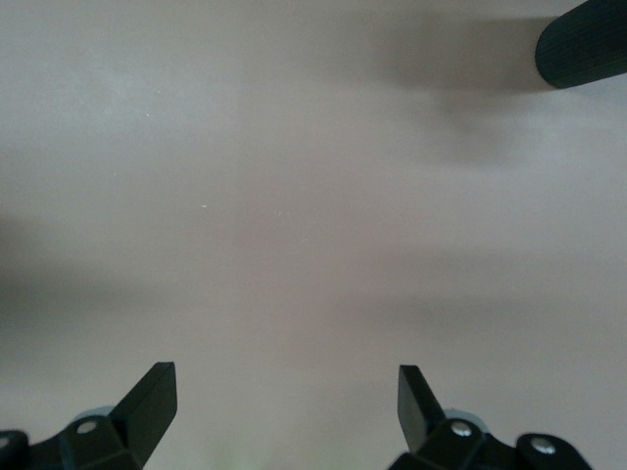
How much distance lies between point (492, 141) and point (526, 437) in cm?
52.0

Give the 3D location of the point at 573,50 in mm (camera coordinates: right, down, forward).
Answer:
(303, -219, 442)

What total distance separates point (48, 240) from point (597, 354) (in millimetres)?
875

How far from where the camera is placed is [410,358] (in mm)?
605

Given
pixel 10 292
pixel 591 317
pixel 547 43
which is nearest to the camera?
pixel 547 43

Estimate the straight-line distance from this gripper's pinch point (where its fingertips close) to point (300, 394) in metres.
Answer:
0.489

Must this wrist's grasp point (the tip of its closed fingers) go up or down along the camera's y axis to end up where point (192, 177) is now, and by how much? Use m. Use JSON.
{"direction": "up", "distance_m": 0.143}

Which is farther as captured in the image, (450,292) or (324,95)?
(450,292)

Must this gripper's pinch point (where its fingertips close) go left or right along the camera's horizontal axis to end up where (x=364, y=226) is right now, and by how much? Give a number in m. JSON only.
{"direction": "right", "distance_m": 0.083}

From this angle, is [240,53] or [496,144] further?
[496,144]

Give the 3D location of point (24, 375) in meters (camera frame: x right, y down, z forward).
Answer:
(-0.454, 0.217, 0.586)

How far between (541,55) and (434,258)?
12.23 inches

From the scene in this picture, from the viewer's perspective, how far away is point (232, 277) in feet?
1.861

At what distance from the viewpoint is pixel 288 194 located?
546 mm

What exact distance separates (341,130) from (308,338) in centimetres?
31.7

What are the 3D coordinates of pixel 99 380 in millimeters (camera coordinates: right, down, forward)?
(-342, 227, 593)

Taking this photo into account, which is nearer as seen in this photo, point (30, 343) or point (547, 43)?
point (547, 43)

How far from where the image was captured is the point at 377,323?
59.1 cm

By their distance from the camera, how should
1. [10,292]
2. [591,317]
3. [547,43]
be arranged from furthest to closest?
[591,317], [10,292], [547,43]

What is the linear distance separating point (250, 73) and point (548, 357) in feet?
2.092

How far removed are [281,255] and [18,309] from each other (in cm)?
40.6

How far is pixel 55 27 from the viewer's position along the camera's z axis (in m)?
0.490

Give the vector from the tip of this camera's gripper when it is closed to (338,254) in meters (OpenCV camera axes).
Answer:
(0.044, -0.034, 0.403)

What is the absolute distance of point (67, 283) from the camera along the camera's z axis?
559 mm

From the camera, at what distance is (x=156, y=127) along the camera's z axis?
0.520 m

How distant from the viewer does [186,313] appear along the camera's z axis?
0.576m

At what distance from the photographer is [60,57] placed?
49.7 cm
